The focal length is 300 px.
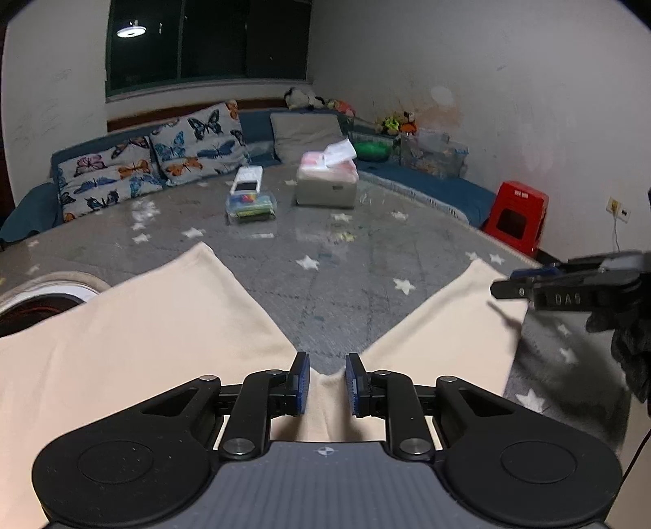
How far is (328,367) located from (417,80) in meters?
2.432

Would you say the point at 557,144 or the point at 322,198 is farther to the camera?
the point at 557,144

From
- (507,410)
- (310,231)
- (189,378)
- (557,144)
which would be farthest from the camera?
(557,144)

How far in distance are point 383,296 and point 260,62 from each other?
3128mm

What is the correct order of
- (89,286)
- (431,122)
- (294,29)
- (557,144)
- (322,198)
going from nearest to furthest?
(89,286) → (322,198) → (557,144) → (431,122) → (294,29)

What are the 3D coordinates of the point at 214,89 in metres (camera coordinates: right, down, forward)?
(-0.958, -1.661, 2.038)

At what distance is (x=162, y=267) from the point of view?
0.263 m

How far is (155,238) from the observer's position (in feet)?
1.089

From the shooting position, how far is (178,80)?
1.969 metres

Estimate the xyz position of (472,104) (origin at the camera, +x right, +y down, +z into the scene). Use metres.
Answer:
(1.000, -1.249, 1.631)

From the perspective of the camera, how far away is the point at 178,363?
18.1cm

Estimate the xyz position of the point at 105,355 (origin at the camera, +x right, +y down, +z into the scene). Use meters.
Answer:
(-0.166, 0.052, 0.178)

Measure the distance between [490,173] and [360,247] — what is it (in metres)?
1.928

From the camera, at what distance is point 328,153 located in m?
0.446

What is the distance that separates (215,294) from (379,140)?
223.9cm

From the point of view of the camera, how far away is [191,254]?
0.904ft

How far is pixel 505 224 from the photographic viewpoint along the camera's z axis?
1499 millimetres

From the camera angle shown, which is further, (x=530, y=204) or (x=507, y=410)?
(x=530, y=204)

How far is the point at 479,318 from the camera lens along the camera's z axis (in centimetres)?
23.7

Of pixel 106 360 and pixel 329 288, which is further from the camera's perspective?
pixel 329 288

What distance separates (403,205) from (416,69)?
213.0 cm

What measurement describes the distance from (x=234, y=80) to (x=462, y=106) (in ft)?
6.328

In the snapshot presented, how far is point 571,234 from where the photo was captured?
1433 mm
